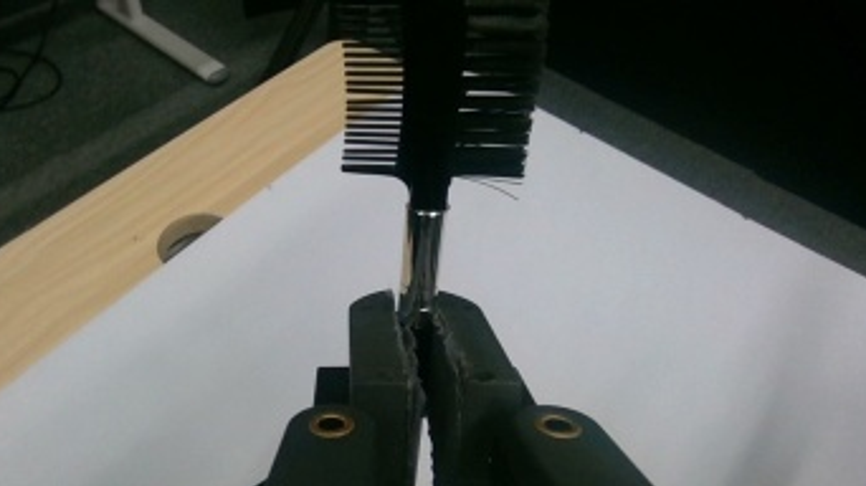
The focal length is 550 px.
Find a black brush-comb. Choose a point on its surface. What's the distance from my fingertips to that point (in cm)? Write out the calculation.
Where the fingertips would meet: pixel (412, 335), depth ~ 11.2 cm
Black brush-comb: pixel (446, 56), depth ~ 8.2 cm
Ahead = object depth - fingertip depth = 8.2 - 11.2 = -3.0 cm
Right of the fingertips ~ 0.2 cm
Down from the fingertips ~ -4.4 cm
Distance = sqrt(ahead**2 + right**2 + down**2) = sqrt((-3.0)**2 + 0.2**2 + (-4.4)**2) = 5.3 cm
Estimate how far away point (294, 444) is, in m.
0.069
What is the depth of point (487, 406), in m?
0.080
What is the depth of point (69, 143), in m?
1.289
